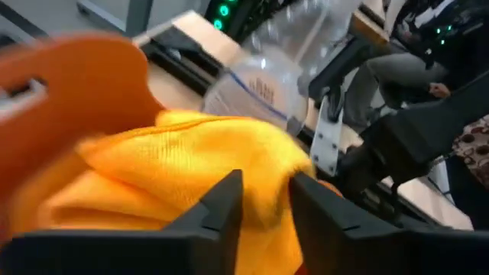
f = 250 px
The distance from the fingertips to the orange towel located at [184, 168] is 6 centimeters.
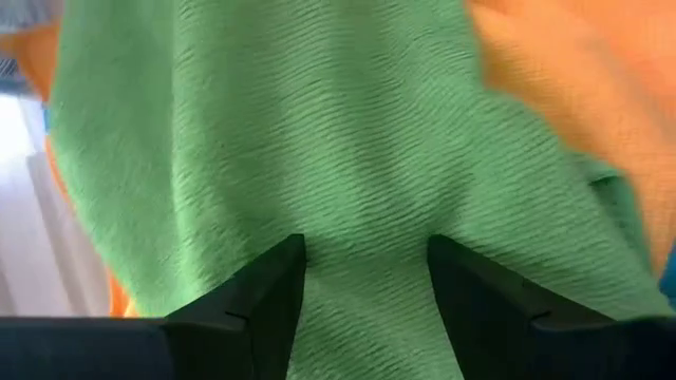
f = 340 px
The distance from the fingertips to the green towel located at [317, 158] is 3 centimeters.
